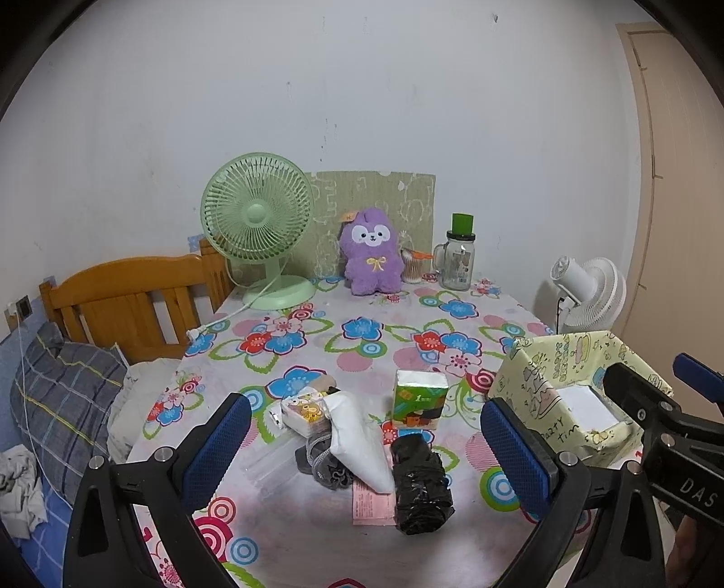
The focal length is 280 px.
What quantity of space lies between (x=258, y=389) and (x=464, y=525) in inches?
12.00

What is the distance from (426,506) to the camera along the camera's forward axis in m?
0.186

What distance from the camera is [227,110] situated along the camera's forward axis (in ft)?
1.681

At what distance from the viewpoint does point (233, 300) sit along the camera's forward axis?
2.063ft

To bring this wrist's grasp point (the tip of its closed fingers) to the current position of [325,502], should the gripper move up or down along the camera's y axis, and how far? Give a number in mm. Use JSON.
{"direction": "down", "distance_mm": 140}

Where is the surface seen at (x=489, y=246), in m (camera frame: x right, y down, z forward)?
(0.387, -0.216, 0.787)

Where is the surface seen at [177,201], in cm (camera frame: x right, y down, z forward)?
(-52.1, -32.0, 59.5)

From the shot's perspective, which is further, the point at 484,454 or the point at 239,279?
the point at 239,279

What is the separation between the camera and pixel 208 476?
0.215 feet

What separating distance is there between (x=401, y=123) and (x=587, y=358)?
67.7cm

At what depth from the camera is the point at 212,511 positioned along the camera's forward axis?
190 millimetres

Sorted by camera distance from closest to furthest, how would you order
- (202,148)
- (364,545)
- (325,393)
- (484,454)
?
(364,545), (484,454), (325,393), (202,148)

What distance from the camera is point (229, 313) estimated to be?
0.565 meters

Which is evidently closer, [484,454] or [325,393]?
[484,454]

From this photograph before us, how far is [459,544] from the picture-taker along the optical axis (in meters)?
0.171

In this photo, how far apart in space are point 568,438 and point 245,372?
0.416m

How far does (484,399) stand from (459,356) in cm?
10.0

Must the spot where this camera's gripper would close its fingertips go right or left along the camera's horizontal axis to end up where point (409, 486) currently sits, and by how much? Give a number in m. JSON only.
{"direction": "right", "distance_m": 0.038}

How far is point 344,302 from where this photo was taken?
614 mm

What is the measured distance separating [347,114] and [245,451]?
73.9cm

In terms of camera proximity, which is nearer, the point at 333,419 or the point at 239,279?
the point at 333,419

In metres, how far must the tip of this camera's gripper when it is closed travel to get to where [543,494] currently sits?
0.093

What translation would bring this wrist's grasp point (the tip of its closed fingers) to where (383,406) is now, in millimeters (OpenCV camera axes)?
(24, 79, 208)

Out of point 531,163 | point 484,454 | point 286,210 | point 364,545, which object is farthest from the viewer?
point 531,163

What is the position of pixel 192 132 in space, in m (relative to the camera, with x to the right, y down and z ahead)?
(-0.463, -0.495, 0.518)

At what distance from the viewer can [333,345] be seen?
46.3 centimetres

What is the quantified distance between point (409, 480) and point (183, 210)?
0.803 meters
